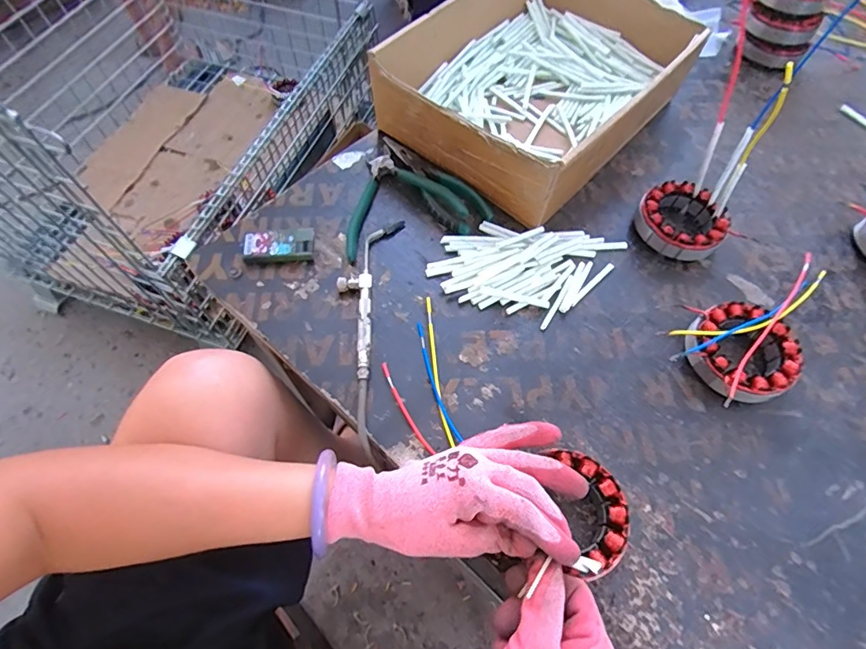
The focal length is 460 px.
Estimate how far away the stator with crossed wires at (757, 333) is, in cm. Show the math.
Edges: (672, 358), (825, 276)
True size parallel to the image plane ≈ 15.6 cm
Size in pixels = sqrt((825 - 672)^2 + (358 - 276)^2) = 174 px
Depth = focal length * true size / size in pixels = 460 * 15.6 / 174 = 41.2 cm
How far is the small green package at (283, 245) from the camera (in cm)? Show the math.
Edges: (242, 248), (314, 243)
True size parallel to the image plane ≈ 7.1 cm
Size in pixels = sqrt((314 - 242)^2 + (248 - 243)^2) = 72 px
Depth = focal length * true size / size in pixels = 460 * 7.1 / 72 = 45.4 cm
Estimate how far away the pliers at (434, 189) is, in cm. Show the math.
Edges: (351, 216), (494, 216)
True size parallel to the image plane ≈ 15.3 cm
Size in pixels = 494 - 351 = 143 px
Depth = focal length * true size / size in pixels = 460 * 15.3 / 143 = 49.2 cm
